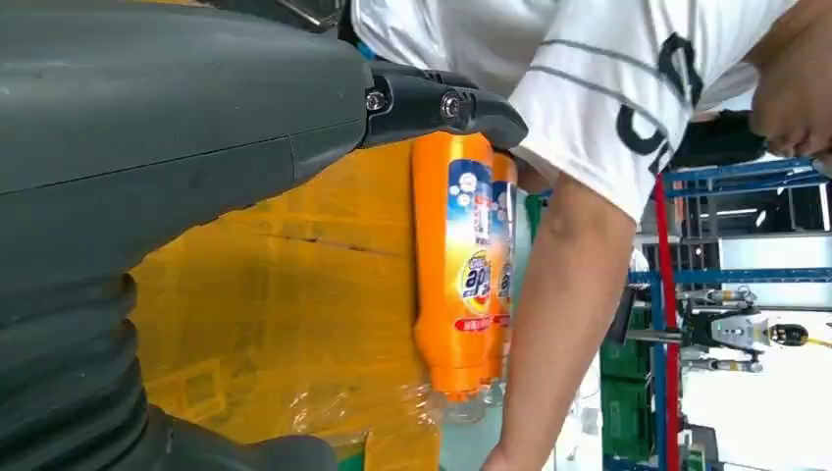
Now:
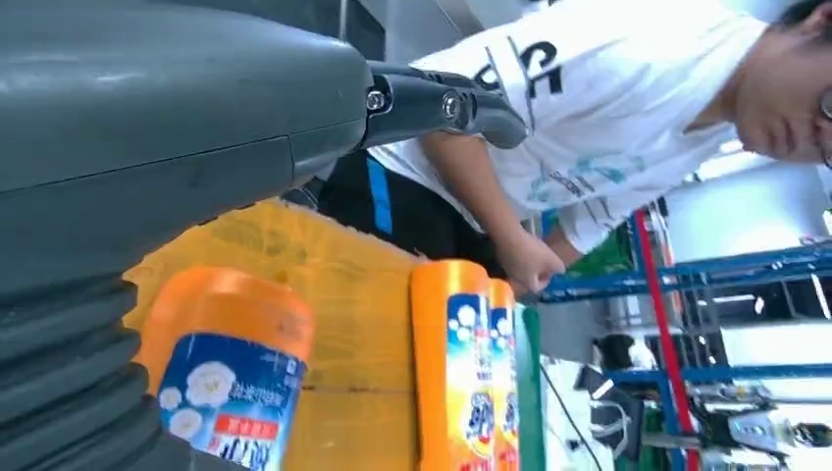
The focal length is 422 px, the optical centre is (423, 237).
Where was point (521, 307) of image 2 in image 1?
[523, 193]
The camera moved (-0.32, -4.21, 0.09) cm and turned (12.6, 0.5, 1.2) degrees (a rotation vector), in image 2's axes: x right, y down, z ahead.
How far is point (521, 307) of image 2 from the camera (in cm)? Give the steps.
Match in image 1: (523, 193)
Lens distortion: small
With the camera's turn undone = (523, 193) rotated by (-12.6, -0.5, -1.2) degrees = (519, 284)
Parallax in y = 284 − 307 = -23 px
Pixels from centre = 284 − 237 = 47 px
Depth = (focal length × move down − pixels from centre × move ahead) ÷ parallax = (422 × (-4.21) − 47 × 0.09) ÷ (-23) = (-1776.62 − 4.23) ÷ (-23) = -1780.85 ÷ (-23) = 77.4 cm
